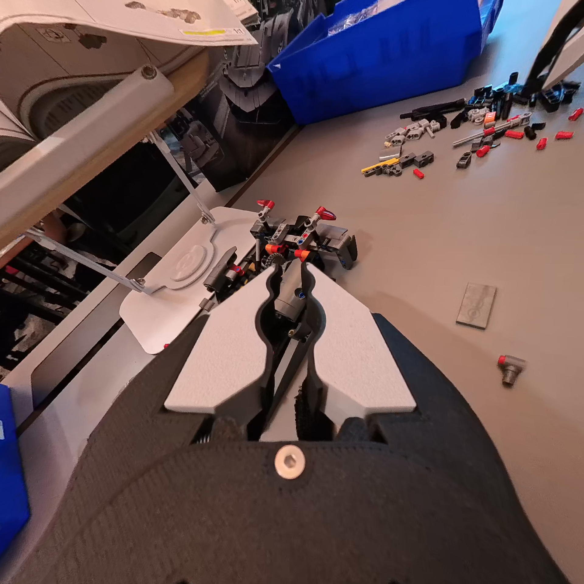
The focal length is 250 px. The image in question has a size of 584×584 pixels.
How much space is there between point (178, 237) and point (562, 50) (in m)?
0.484

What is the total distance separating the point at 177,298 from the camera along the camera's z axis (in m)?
0.315

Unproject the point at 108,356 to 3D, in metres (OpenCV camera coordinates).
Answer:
(-0.235, 0.082, 0.314)

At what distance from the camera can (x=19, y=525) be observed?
21.6 cm

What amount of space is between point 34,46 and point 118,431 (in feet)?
0.856

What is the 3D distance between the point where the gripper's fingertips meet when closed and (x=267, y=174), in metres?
0.322

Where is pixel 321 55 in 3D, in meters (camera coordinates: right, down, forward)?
(0.042, -0.340, 0.352)

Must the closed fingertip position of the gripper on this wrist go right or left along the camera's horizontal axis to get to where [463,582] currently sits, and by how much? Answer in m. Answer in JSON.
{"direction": "right", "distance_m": 0.025}

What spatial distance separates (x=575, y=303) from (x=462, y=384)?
8.1 cm

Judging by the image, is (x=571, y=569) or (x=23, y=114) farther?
(x=23, y=114)

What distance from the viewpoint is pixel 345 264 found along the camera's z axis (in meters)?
0.220

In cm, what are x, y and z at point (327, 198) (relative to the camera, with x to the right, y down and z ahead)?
(4.4, -11.6, 30.5)

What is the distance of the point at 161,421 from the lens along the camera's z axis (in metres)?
0.060

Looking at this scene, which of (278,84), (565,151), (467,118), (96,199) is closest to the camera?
(565,151)

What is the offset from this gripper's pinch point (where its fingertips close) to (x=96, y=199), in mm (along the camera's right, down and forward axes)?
(-729, -329, 763)

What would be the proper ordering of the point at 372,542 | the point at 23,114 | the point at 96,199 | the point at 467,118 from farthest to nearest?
the point at 96,199 > the point at 467,118 > the point at 23,114 > the point at 372,542

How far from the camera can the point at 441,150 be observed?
26.5cm

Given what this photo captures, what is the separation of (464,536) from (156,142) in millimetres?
328

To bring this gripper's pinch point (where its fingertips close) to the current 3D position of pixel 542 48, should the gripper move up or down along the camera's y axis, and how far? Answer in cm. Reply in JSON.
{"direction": "up", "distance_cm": 19.2}

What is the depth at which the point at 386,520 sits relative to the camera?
0.042m

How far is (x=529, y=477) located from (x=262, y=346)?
0.144 m

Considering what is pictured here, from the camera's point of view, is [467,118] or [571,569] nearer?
[571,569]

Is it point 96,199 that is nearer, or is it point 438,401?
point 438,401

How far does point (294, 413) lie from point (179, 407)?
131 millimetres

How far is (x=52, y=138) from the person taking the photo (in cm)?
18.2

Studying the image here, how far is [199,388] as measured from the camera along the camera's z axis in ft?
0.221

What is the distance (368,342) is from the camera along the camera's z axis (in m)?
0.082
